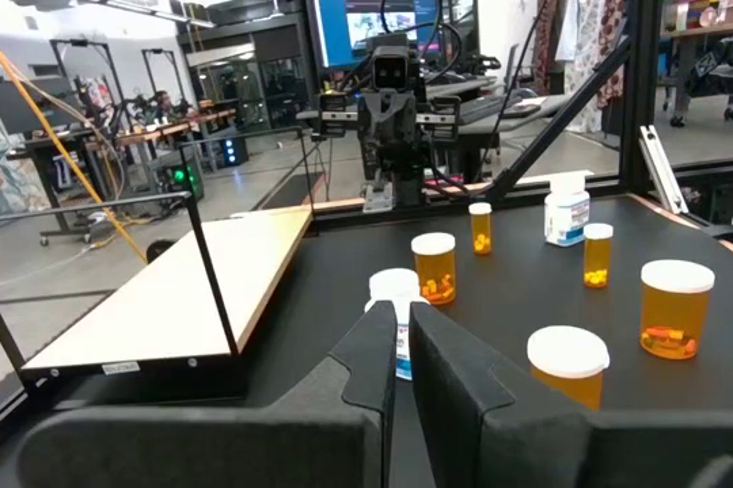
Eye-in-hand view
When handing tools across in bottom-to-top image order, which of the white bottle at (566, 202) or the white cap at (566, 351) passes over first?
Answer:
The white cap
With two side-by-side cameras at this spot, which would have the smaller pixel offset between views: the white cap at (566, 351) or the white bottle at (566, 202)?
Answer:
The white bottle
